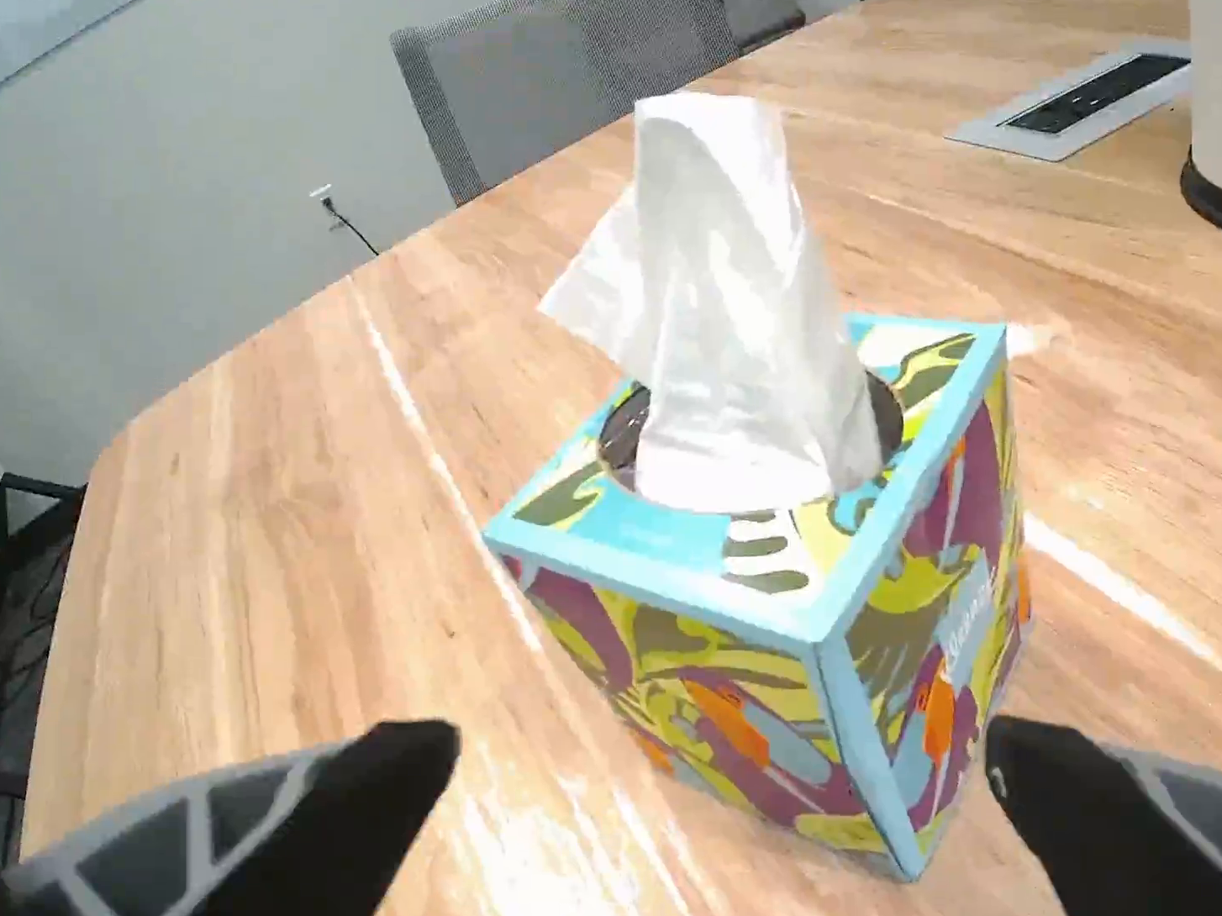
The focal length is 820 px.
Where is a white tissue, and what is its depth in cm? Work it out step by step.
Pixel: (703, 291)
Edges: (635, 133), (758, 510)
Size in pixels = sqrt((758 - 635)^2 + (510 - 133)^2) = 397 px
Actual size: about 8.8 cm
Distance = focal length * actual size / size in pixels = 820 * 8.8 / 397 = 18.2 cm
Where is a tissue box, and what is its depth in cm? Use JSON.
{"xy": [808, 661], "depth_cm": 17.0}
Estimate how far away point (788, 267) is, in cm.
17.4
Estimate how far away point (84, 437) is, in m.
2.324
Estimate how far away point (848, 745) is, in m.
0.191
